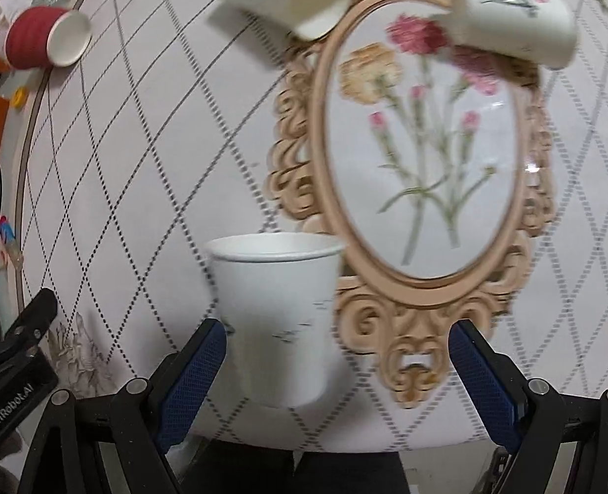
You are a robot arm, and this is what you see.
Input: Need to know how much deeper the point at (x=425, y=111) is than the white paper cup located at (x=279, y=318). Measure in cm.
Output: 5.2
